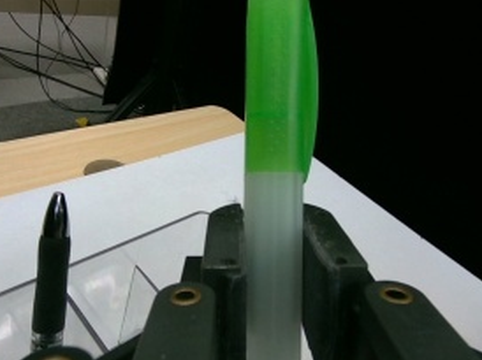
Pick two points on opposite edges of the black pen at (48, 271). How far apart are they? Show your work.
Actual size ≈ 1.0 cm
Endpoints: (38, 270), (67, 273)
Size in the image = √((67 − 38)² + (273 − 270)²) = 29 px
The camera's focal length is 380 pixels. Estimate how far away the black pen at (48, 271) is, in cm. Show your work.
Distance = focal length × actual size / size in the image = 380 × 1.0 / 29 = 13.1 cm
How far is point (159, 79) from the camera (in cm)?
130.8
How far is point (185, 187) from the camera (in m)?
0.384
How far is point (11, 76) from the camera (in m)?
1.654
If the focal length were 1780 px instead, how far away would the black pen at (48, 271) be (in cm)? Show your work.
Distance = focal length × actual size / size in the image = 1780 × 1.0 / 29 = 61.4 cm
